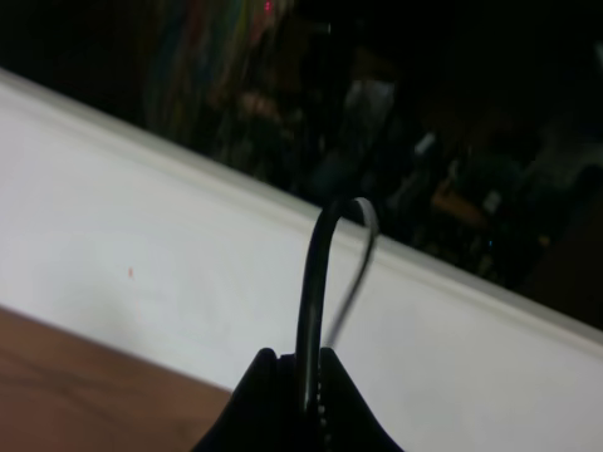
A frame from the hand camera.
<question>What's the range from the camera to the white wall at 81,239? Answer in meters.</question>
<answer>0.633 m</answer>
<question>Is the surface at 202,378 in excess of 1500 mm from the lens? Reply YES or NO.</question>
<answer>NO</answer>
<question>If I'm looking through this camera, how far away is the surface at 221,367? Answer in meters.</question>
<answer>0.727 m</answer>
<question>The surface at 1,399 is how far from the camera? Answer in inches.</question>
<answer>22.4 in</answer>
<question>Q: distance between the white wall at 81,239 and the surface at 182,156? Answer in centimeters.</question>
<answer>21.5 cm</answer>
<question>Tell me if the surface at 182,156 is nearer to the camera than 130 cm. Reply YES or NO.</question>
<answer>YES</answer>
